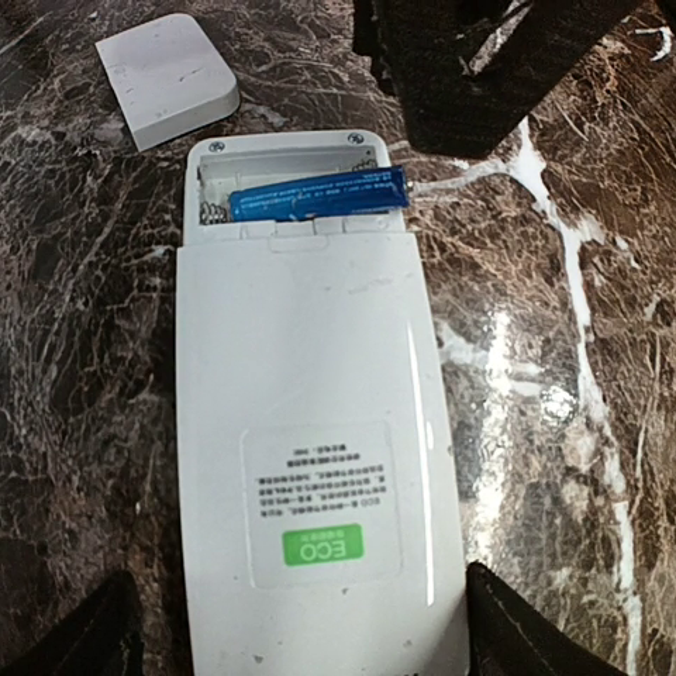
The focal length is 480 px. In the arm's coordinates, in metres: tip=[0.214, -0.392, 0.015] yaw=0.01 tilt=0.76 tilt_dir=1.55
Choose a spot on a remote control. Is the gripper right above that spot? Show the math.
Remote control: at (316, 423)
Where the gripper would land: (301, 595)
Offset right in the image: about 0.002 m
Offset up in the image: about 0.035 m
Image right, in the arm's axes = (cos(yaw), sin(yaw)) = (cos(0.01), sin(0.01)) = (1.000, 0.010)
Image up, in the arm's axes = (-sin(yaw), cos(yaw)) = (-0.010, 1.000)
Move = offset right * image right + offset up * image up = 0.002 * (1.000, 0.010) + 0.035 * (-0.010, 1.000) = (0.002, 0.035) m
New position = tip + move = (0.214, -0.392) + (0.002, 0.035) = (0.216, -0.357) m
Distance to move = sqrt(0.002^2 + 0.035^2) = 0.035 m
Lined up (within 0.02 m)? 0.035 >= 0.02, so no
